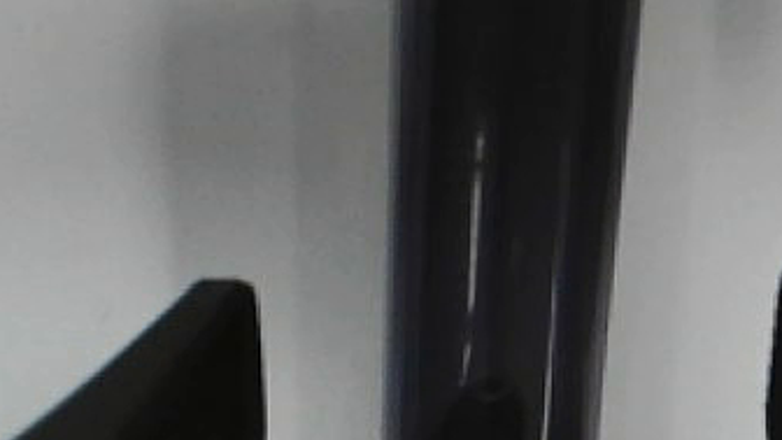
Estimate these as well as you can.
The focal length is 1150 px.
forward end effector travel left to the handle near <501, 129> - 0.048 meters.
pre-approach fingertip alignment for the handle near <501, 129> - Left: 0.000 meters, up: 0.005 meters.
